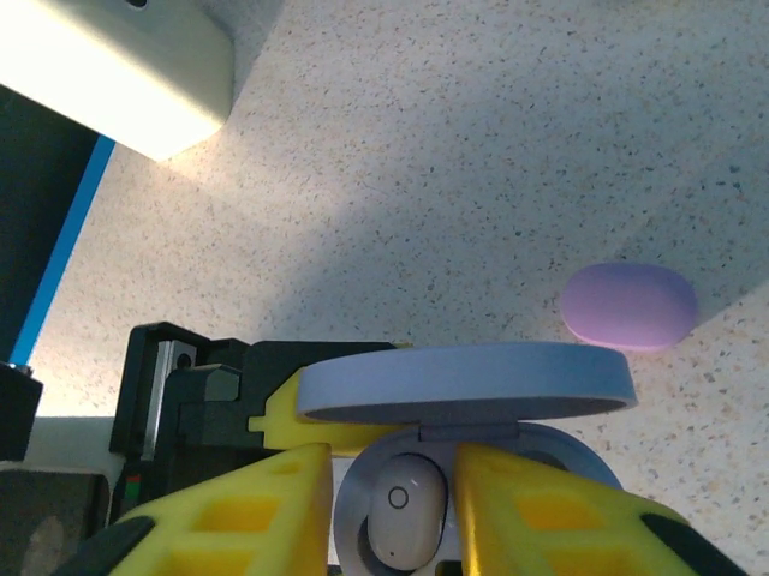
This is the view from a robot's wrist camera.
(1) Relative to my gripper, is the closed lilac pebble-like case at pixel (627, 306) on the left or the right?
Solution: right
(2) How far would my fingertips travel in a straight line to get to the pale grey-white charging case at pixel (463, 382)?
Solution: 35 mm
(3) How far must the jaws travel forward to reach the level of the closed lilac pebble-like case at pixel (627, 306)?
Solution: 125 mm
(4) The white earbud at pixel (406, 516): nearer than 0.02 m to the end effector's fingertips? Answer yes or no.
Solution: yes
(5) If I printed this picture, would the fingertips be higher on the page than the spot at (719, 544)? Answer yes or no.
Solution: yes
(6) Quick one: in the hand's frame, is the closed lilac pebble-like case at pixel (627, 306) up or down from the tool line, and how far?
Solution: 30 mm down
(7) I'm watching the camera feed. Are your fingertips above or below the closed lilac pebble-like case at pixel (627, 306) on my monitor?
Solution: below
